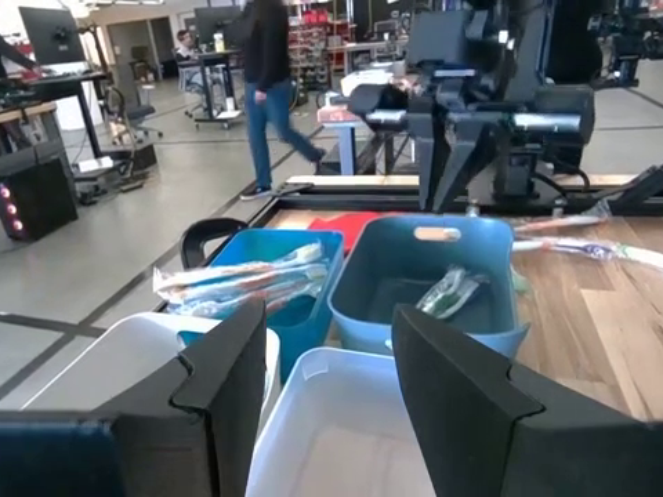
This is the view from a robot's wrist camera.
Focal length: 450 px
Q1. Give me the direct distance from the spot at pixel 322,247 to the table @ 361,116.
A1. about 159 mm

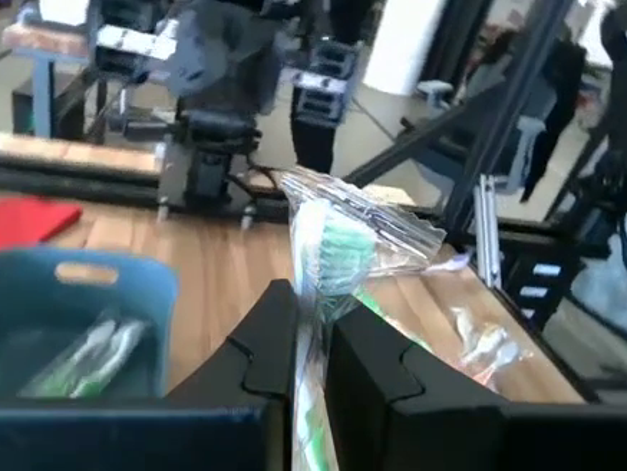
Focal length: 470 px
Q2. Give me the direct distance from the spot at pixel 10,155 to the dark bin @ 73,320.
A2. about 346 mm

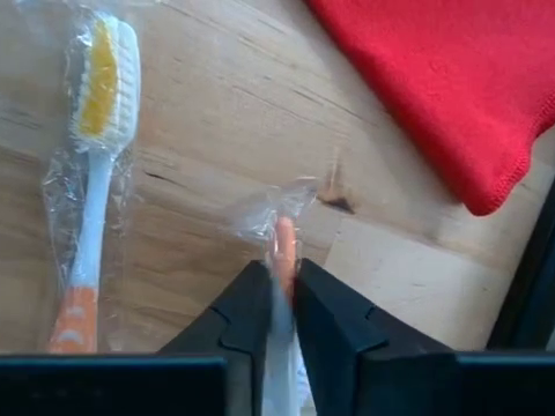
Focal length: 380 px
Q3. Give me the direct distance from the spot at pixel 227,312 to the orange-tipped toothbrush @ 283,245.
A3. about 42 mm

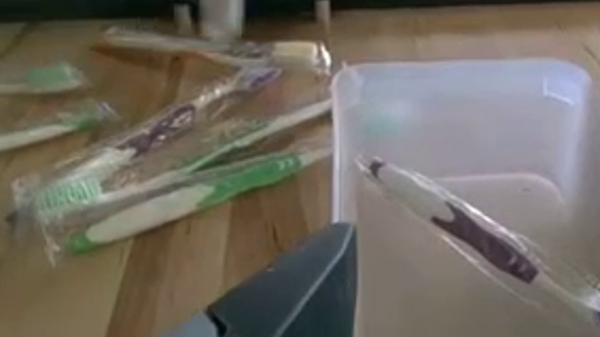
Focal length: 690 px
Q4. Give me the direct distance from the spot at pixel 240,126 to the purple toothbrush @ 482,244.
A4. about 176 mm

